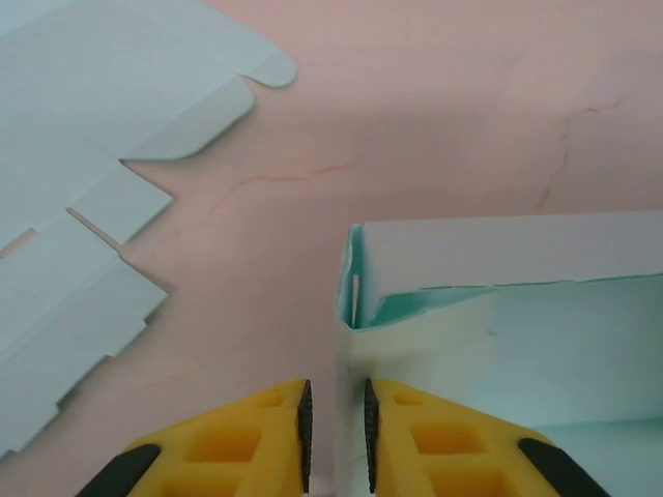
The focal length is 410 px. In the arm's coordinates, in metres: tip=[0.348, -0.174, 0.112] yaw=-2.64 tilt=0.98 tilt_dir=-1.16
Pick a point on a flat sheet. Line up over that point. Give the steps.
Flat sheet: at (83, 155)
Where the gripper would land: (311, 439)
Gap right in the image ~ -0.136 m
Gap up in the image ~ 0.147 m
Image right, in the arm's axes = (cos(yaw), sin(yaw)) = (cos(-2.64), sin(-2.64)) = (-0.877, -0.481)
Image up, in the arm's axes = (-sin(yaw), cos(yaw)) = (0.481, -0.877)
Move = gap right * image right + gap up * image up = -0.136 * (-0.877, -0.481) + 0.147 * (0.481, -0.877) = (0.190, -0.064) m
New position = tip + move = (0.348, -0.174) + (0.190, -0.064) = (0.538, -0.238) m
Length of the move = sqrt(0.190**2 + (-0.064)**2) = 0.200 m
Already lined up (within 0.02 m)? 0.200 >= 0.02, so no
